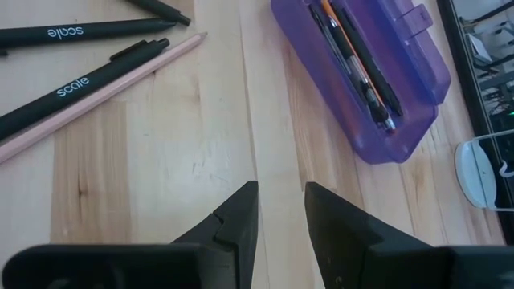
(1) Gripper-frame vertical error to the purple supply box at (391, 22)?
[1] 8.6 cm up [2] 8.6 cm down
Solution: [1]
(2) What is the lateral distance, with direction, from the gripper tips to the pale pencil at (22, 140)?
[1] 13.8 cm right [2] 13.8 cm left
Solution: [2]
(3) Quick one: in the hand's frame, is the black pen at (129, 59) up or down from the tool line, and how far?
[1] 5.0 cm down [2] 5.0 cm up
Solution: [2]
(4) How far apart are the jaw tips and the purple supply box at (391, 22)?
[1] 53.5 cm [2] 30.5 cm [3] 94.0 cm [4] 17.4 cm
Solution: [2]
